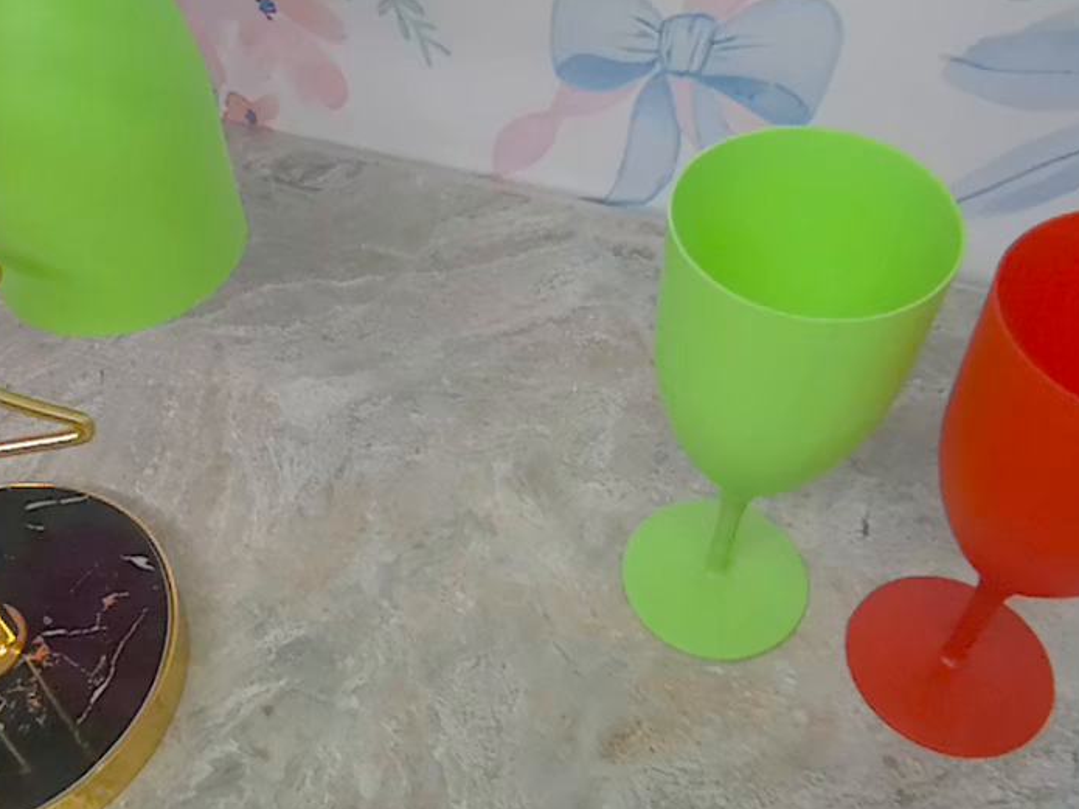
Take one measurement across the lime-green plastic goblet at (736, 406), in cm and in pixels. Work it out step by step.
True span ≈ 18.5 cm
Edges: (643, 619), (857, 135)
Span in pixels = √((857 − 643)² + (619 − 135)²) = 529 px
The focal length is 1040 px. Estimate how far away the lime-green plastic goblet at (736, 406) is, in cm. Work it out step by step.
Depth = focal length × true span ÷ span in pixels = 1040 × 18.5 ÷ 529 = 36.4 cm
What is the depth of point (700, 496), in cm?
45.6
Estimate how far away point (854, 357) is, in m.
0.285
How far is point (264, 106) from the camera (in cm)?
64.8
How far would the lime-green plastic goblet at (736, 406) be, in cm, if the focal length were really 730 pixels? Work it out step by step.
Depth = focal length × true span ÷ span in pixels = 730 × 18.5 ÷ 529 = 25.5 cm
